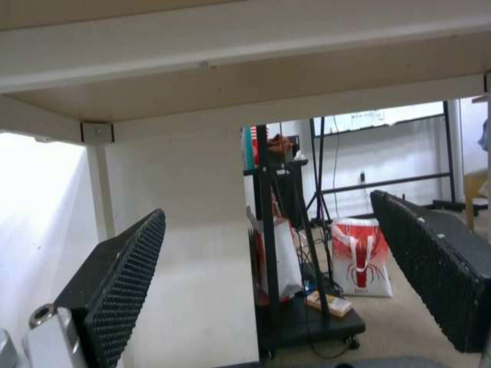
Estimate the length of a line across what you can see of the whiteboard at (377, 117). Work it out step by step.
Real size ≈ 130.5 cm
Edges: (325, 125), (443, 109)
Size in pixels = sqrt((443 - 325)^2 + (125 - 109)^2) = 119 px
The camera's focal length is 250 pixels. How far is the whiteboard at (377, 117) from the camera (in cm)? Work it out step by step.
Distance = focal length * real size / size in pixels = 250 * 130.5 / 119 = 274.2 cm
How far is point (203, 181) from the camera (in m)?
0.85
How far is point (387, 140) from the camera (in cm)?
296.2
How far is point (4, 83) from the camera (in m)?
0.28
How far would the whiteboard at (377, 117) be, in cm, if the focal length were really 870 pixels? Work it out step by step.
Distance = focal length * real size / size in pixels = 870 * 130.5 / 119 = 954.1 cm
